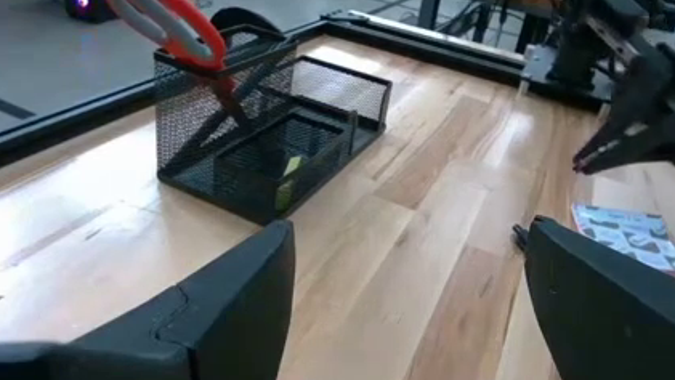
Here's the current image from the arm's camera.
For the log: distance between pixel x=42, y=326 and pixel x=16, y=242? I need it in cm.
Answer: About 7.1 cm
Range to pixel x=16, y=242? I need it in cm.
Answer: About 30.8 cm
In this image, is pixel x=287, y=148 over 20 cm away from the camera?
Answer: Yes
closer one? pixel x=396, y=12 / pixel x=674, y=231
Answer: Pixel x=674, y=231
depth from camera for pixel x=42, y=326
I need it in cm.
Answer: About 26.3 cm
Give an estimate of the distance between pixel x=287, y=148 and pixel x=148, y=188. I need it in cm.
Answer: About 10.9 cm
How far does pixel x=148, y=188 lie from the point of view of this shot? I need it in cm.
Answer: About 36.9 cm
